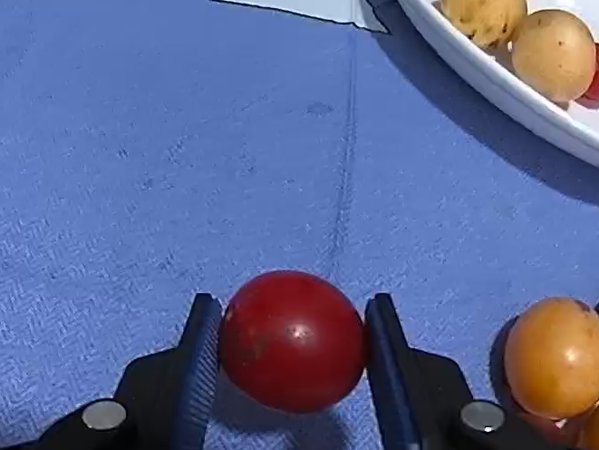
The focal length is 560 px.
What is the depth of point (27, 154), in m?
0.186
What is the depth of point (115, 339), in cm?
15.2
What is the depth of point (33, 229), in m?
0.168
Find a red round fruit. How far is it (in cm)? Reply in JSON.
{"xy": [293, 341], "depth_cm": 10.6}
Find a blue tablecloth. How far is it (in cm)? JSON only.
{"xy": [82, 212], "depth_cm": 17.6}
